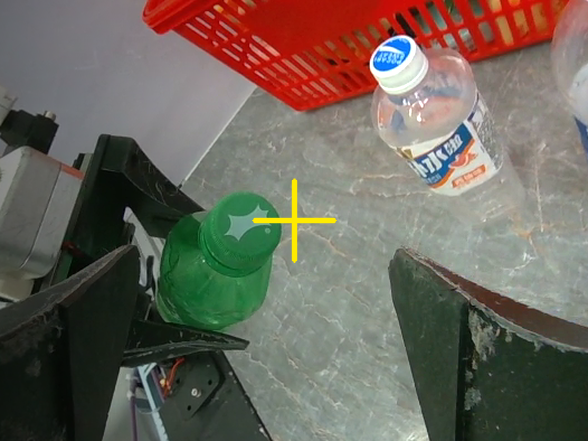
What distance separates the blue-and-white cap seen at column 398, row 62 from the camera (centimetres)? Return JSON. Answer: {"estimate_cm": 25.5}
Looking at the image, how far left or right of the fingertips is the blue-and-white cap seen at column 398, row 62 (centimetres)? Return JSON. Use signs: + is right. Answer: {"right_cm": 7.9}
